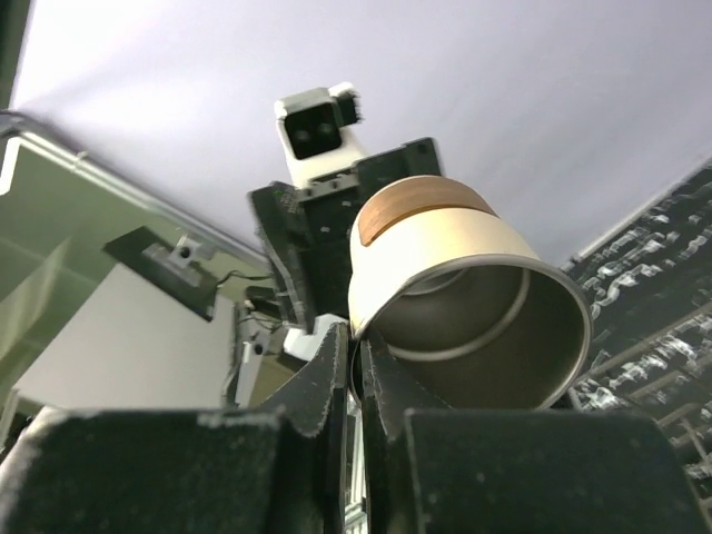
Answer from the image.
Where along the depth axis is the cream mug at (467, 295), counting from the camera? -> 195mm
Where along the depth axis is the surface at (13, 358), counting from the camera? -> 3745mm
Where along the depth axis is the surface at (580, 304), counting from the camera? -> 142mm
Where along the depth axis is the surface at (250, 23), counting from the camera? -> 621mm
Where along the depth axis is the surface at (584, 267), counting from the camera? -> 741mm
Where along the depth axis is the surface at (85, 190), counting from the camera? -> 2714mm
